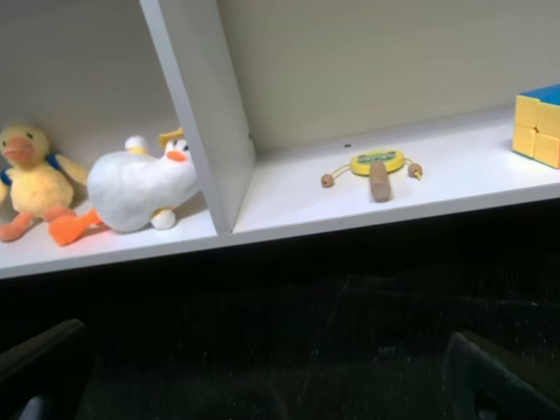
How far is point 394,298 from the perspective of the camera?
33.6 centimetres

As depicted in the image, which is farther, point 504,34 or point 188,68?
point 504,34

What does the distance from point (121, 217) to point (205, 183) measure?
99 mm

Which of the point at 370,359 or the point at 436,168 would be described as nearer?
the point at 370,359

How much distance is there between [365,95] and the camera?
461mm

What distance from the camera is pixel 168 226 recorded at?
35.2 cm

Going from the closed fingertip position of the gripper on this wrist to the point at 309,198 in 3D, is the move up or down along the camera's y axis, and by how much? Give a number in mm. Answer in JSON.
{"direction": "up", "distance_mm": 41}

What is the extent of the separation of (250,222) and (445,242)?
0.202 meters

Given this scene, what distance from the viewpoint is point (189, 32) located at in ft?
0.985

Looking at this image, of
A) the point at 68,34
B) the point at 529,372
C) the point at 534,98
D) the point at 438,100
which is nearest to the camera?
the point at 529,372

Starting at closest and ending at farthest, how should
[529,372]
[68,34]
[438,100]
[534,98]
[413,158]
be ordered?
[529,372], [534,98], [413,158], [68,34], [438,100]

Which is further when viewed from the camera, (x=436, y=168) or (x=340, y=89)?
(x=340, y=89)

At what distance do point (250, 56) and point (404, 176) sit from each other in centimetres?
22.8

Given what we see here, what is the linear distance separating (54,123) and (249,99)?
0.782 feet

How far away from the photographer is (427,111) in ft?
1.531

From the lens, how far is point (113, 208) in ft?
1.132

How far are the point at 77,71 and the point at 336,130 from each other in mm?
311

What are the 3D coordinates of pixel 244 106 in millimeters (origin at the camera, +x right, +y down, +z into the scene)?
(-44, -127, 470)

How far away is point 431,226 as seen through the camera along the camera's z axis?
0.416 m

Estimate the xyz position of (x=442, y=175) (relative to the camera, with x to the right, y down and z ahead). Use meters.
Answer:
(0.140, -0.030, 0.332)

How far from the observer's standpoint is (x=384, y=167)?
0.351 m

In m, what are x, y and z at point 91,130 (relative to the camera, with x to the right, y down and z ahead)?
(-0.229, -0.097, 0.459)

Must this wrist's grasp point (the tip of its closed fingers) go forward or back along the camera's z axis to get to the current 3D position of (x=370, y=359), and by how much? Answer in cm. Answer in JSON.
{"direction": "forward", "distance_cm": 18.6}

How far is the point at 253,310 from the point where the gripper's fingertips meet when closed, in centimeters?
26.9

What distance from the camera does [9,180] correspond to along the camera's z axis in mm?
431

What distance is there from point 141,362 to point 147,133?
0.861 feet

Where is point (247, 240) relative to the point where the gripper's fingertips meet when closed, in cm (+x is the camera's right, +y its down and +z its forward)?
(-2.5, -0.5, 22.4)
